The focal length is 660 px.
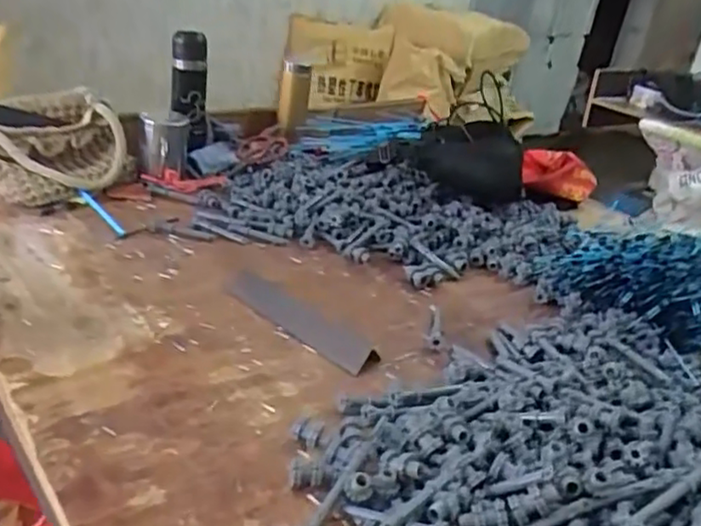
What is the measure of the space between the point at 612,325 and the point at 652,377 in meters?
0.108

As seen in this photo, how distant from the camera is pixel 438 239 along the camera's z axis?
113.9 centimetres

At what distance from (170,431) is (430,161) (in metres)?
0.776

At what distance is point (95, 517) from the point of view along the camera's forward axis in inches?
21.02

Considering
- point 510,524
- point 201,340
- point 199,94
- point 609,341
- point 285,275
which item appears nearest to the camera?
point 510,524

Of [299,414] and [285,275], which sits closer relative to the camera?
[299,414]

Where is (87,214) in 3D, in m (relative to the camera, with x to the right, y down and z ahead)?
(-0.420, -0.078, 1.054)

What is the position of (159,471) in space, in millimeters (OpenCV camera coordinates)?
(-169, 185, 587)

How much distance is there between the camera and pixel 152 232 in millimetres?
1047

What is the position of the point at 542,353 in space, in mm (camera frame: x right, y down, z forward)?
(239, 113, 833)

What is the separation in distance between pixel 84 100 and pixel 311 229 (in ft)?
1.576

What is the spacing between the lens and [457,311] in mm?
962

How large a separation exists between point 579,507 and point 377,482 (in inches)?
6.59

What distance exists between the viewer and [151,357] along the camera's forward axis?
73.3cm

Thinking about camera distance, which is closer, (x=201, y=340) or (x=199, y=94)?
(x=201, y=340)

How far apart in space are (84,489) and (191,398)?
0.481 feet

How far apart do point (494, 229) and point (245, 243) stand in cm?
44.2

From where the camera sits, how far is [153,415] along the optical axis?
651mm

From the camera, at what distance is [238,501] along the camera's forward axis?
56.8cm

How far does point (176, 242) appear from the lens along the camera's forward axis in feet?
3.384

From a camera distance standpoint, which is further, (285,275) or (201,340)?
(285,275)

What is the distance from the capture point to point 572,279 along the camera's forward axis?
3.364 ft

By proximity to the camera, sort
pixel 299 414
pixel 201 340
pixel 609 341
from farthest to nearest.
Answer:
1. pixel 609 341
2. pixel 201 340
3. pixel 299 414
